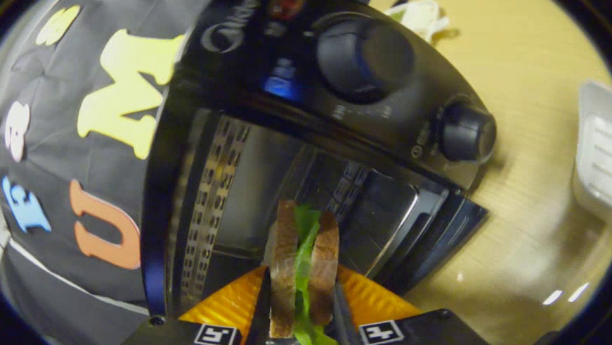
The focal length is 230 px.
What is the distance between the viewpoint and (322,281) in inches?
4.00

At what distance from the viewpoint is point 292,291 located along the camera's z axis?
0.10 metres

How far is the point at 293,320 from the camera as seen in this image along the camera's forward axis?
96 mm

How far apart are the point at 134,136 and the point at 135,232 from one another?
270 millimetres

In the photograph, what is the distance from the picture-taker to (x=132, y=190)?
429mm

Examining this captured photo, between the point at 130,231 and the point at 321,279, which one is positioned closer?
the point at 321,279

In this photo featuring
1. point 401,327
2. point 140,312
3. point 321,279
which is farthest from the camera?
point 140,312

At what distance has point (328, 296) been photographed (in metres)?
0.10

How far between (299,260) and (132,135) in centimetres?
49.9

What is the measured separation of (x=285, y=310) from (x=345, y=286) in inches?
1.36

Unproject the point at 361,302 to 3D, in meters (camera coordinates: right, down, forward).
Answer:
(0.027, 0.067, 0.085)

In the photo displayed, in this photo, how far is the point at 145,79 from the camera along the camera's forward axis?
1.139 feet

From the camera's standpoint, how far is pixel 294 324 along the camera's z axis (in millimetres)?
95

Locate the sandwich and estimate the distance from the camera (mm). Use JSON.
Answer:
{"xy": [301, 264], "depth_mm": 103}

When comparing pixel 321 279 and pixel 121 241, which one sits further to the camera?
pixel 121 241

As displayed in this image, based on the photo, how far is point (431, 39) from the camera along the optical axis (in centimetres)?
19.0

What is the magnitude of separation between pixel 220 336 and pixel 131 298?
63.3 cm

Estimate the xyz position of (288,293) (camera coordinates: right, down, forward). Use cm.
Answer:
(-0.8, 6.9, 9.8)
